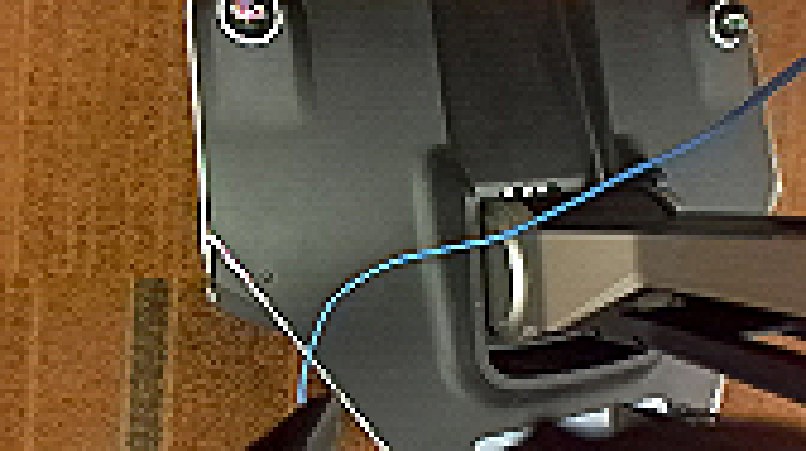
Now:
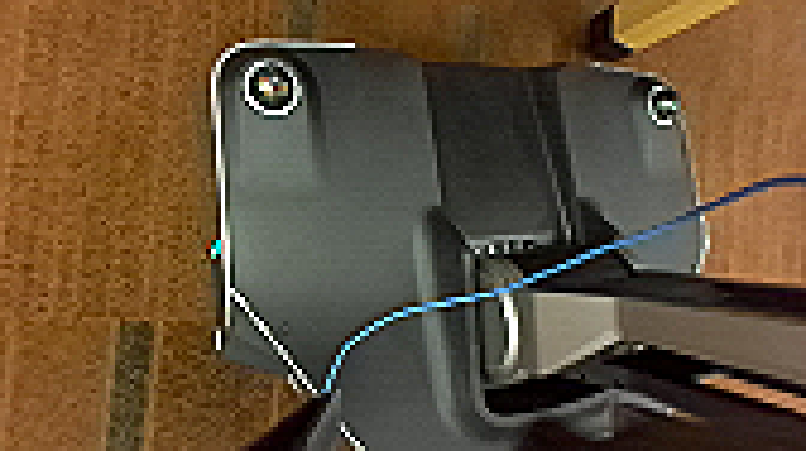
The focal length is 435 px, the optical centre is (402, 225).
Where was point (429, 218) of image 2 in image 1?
[430, 158]
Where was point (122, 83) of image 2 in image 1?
[126, 35]
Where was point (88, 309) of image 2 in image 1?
[105, 265]
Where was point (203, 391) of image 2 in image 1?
[222, 346]
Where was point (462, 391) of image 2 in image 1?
[465, 348]
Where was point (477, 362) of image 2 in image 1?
[482, 317]
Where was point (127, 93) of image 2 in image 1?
[131, 45]
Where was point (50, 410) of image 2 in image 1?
[75, 361]
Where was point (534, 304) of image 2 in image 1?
[540, 246]
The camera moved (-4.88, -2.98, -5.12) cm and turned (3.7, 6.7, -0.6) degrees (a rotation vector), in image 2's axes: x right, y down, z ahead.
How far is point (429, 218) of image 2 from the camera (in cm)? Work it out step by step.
In image 1: (430, 158)
Lens distortion: small
Corrected for the turn = (430, 158) rotated by (-3.7, -6.7, 0.6) degrees = (380, 187)
Shift in x = 380 − 429 = -49 px
Pixels from centre = 380 − 402 = -22 px
Depth = (focal length × move right − pixels from centre × move ahead) / shift = (435 × (-4.88) − (-22) × (-5.12)) / (-49) = (-2122.8 − 112.64) / (-49) = -2235.44 / (-49) = 45.6 cm
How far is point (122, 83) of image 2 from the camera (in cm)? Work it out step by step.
In image 1: (126, 35)
Lens distortion: small
Corrected for the turn = (126, 35) rotated by (-3.7, -6.7, 0.6) degrees = (60, 50)
Shift in x = 60 − 122 = -62 px
Pixels from centre = 60 − 402 = -342 px
Depth = (focal length × move right − pixels from centre × move ahead) / shift = (435 × (-4.88) − (-342) × (-5.12)) / (-62) = (-2122.8 − 1751.04) / (-62) = -3873.84 / (-62) = 62.5 cm
